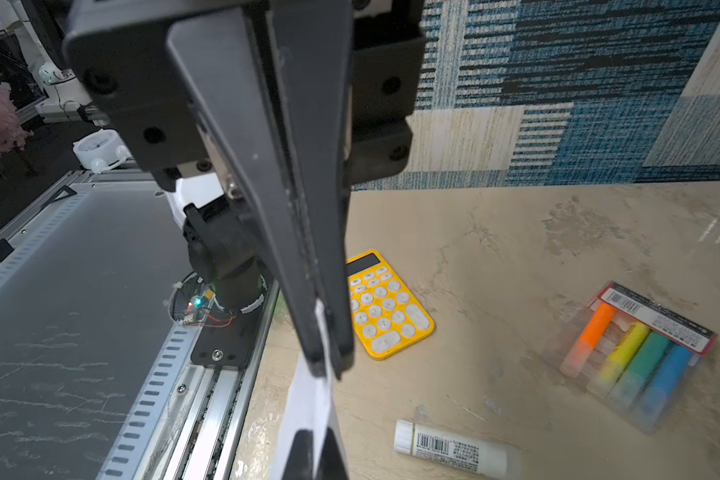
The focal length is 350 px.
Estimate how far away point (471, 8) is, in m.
0.492
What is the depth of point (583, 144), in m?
0.582
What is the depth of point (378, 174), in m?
0.138
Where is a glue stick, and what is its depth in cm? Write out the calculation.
Location: (484, 458)
Edge pixels: (394, 436), (521, 466)
Span in pixels = √((521 - 394)² + (466 - 436)²) = 130 px
Real span ≈ 11.0 cm
Depth = focal length · real span / span in pixels = 350 · 11.0 / 130 = 29.6 cm
